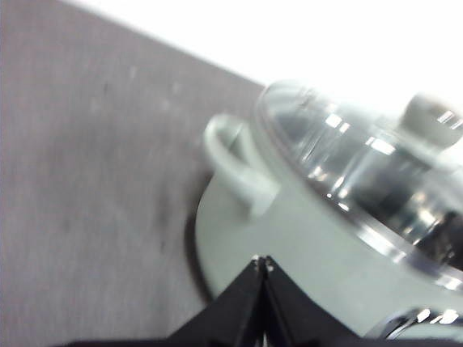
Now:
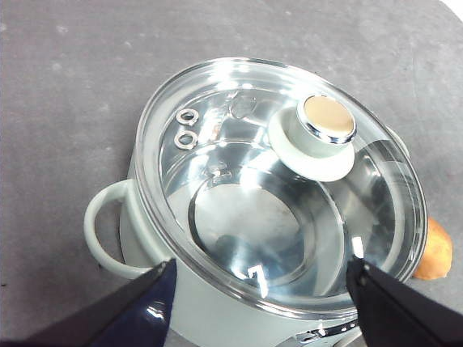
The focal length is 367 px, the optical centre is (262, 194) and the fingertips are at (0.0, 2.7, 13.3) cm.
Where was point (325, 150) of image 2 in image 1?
[440, 134]
